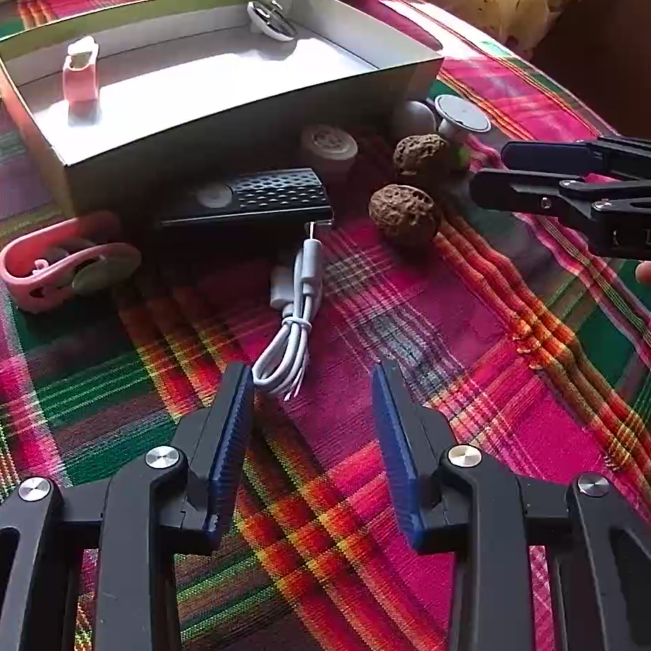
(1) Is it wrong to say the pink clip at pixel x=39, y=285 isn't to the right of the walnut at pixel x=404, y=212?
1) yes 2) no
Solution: 2
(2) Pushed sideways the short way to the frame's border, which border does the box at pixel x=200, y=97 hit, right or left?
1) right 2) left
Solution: 2
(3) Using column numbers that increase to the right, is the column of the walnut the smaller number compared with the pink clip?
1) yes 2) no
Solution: 2
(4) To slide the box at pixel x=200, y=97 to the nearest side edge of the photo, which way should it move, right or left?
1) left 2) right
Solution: 1
